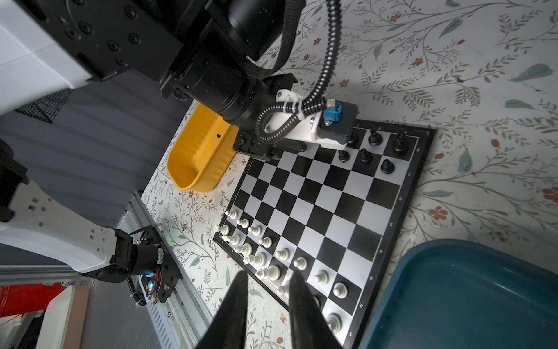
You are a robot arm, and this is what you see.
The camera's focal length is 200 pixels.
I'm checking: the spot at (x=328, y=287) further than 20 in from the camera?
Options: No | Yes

No

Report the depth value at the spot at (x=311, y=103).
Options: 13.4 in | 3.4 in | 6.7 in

6.7 in

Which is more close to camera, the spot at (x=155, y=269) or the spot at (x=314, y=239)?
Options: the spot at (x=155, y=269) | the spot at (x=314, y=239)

the spot at (x=314, y=239)

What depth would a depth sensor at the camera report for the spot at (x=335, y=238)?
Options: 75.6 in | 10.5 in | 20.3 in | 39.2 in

10.5 in

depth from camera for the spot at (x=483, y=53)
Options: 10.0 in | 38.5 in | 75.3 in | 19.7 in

10.0 in

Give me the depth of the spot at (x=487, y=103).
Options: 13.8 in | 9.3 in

9.3 in

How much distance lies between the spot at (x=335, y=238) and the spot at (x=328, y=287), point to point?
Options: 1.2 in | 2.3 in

2.3 in

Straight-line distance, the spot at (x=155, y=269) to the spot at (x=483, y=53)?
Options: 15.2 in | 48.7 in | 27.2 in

27.2 in

